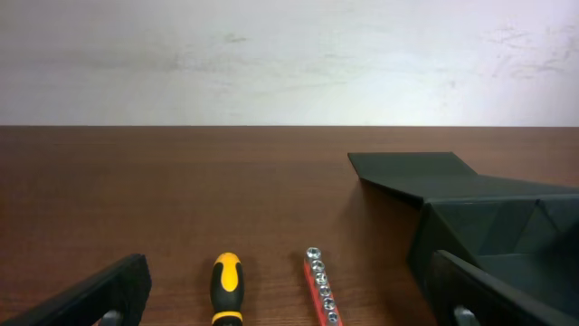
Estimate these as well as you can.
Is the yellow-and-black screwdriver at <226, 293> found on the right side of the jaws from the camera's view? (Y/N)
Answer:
N
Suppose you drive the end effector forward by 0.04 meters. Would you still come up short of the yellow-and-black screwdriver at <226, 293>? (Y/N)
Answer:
Y
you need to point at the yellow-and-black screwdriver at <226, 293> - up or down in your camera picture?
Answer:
Should be down.
